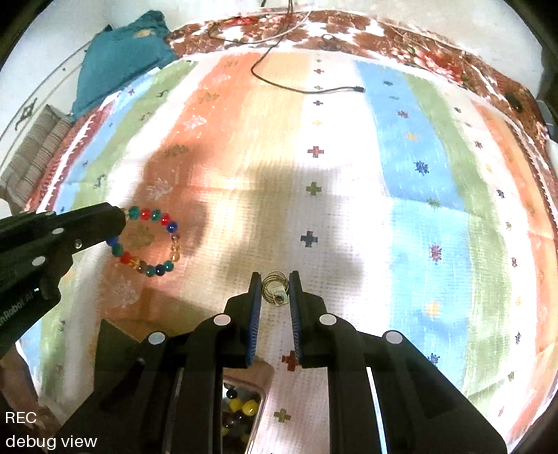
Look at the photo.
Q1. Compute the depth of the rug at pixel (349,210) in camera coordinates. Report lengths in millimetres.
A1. Approximately 211 mm.

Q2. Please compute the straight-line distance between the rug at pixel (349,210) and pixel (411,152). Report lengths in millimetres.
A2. Close to 142 mm.

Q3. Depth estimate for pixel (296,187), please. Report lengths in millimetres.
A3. Somewhere near 229 mm.

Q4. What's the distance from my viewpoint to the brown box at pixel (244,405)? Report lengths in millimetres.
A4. About 124 mm.

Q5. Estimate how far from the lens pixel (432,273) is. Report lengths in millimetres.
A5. Estimated at 179 mm.

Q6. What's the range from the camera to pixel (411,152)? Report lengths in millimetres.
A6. The depth is 240 mm.

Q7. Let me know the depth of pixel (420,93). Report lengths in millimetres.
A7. I'd estimate 310 mm.

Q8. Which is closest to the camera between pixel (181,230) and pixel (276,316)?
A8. Going with pixel (276,316).

